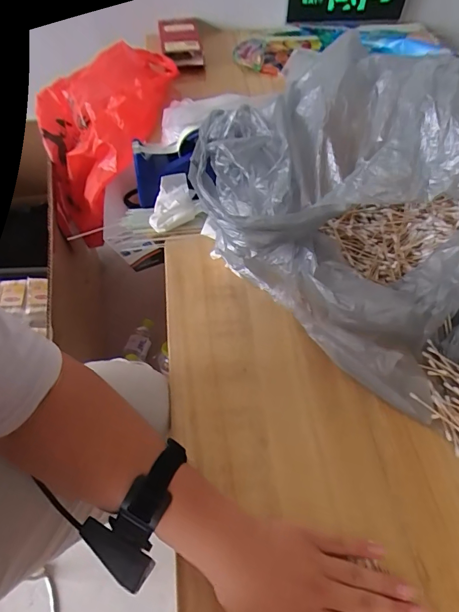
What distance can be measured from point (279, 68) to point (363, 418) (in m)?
0.789

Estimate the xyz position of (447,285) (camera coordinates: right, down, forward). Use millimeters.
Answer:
(253, -24, 460)

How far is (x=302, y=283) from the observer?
52.3 centimetres

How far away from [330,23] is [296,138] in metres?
0.539

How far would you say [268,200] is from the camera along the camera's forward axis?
512 mm

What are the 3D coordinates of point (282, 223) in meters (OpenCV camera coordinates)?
(0.065, -0.101, 0.486)

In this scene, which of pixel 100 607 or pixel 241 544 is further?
pixel 100 607

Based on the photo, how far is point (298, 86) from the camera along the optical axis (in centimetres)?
56.3

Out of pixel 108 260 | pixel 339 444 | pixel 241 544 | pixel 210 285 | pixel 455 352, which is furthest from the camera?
pixel 108 260

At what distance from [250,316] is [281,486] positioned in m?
0.224

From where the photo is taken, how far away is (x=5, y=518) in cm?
39.0

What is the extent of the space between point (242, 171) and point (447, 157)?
0.238m

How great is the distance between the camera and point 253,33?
2.968 ft

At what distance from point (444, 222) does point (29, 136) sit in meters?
0.816

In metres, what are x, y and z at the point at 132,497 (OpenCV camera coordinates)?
(-0.085, 0.168, 0.349)

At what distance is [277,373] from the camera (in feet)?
1.667

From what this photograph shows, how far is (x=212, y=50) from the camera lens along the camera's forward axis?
0.937m

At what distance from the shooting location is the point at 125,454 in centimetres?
38.7

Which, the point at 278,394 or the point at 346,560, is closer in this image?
the point at 346,560

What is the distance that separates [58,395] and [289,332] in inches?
11.72

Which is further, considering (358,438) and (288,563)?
(358,438)

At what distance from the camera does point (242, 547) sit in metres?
0.349

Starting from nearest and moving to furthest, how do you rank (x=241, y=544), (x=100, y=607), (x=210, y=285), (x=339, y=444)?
1. (x=241, y=544)
2. (x=339, y=444)
3. (x=210, y=285)
4. (x=100, y=607)
